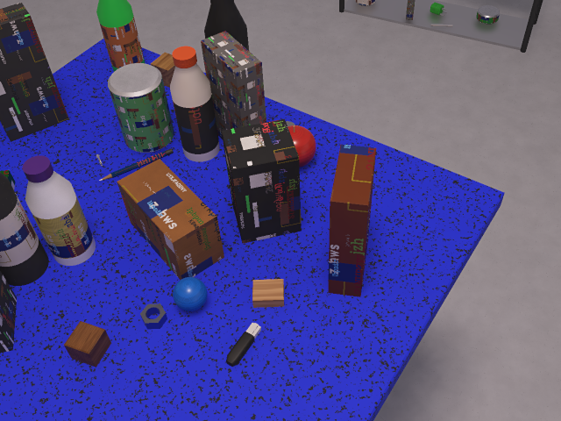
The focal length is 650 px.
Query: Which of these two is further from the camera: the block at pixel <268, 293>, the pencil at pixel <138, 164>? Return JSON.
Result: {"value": "pencil"}
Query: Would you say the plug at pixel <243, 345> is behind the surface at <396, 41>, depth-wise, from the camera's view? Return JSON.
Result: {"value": false}
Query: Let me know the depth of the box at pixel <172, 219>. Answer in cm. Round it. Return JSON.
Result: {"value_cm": 76}
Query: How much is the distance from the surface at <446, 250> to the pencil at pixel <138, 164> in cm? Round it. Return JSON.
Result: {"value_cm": 44}
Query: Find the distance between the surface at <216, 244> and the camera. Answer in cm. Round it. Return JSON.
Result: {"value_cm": 79}
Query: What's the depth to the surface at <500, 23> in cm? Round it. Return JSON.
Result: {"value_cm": 251}
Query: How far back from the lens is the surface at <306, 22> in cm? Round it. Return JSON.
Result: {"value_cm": 259}
